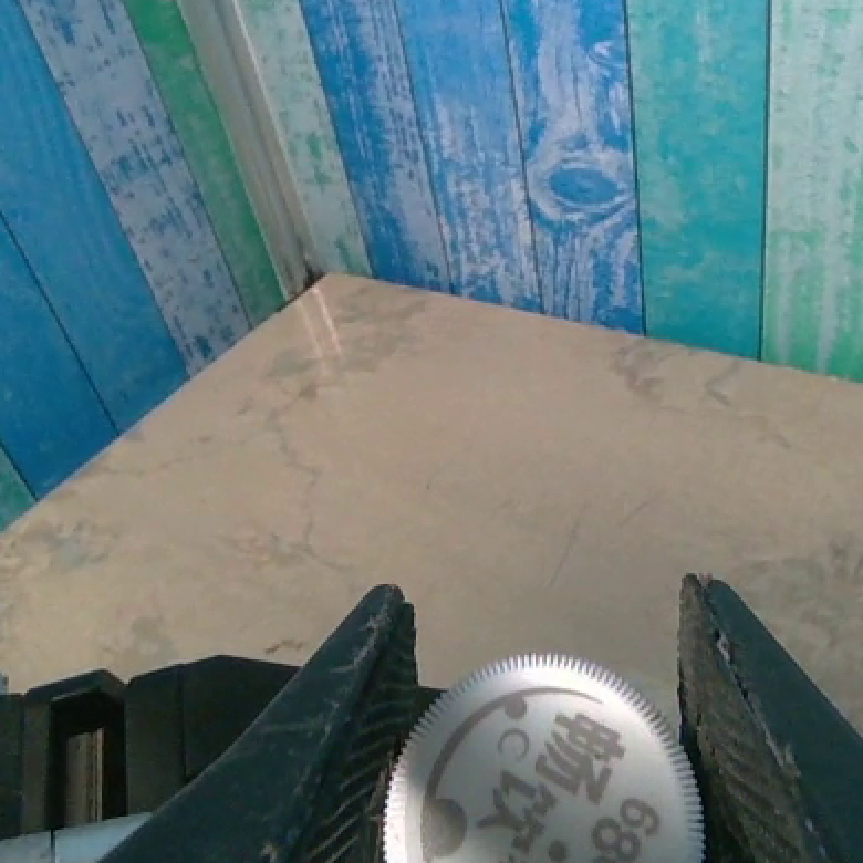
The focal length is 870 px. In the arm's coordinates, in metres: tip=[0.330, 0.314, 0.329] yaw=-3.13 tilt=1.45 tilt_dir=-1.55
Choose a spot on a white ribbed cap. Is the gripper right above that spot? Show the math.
White ribbed cap: pixel (538, 777)
Where the gripper would land: below the image
Error right in the image ≈ 0.000 m
Error up in the image ≈ -0.020 m, after correcting for the viewing angle (in raw pixels, the point is above the landing spot)
Image right, in the arm's axes = (cos(yaw), sin(yaw)) = (cos(-3.13), sin(-3.13)) = (-1.000, -0.012)
Image up, in the arm's axes = (-sin(yaw), cos(yaw)) = (0.012, -1.000)
Move = error right × image right + error up × image up = 0.000 × (-1.000, -0.012) + (-0.020) × (0.012, -1.000) = (0.000, 0.020) m
New position = tip + move = (0.330, 0.314) + (0.000, 0.020) = (0.330, 0.334) m
Distance to move = √(0.000² + 0.020²) = 0.02000 m
Lined up (within 0.02 m)? 0.02000 ≥ 0.02, so no
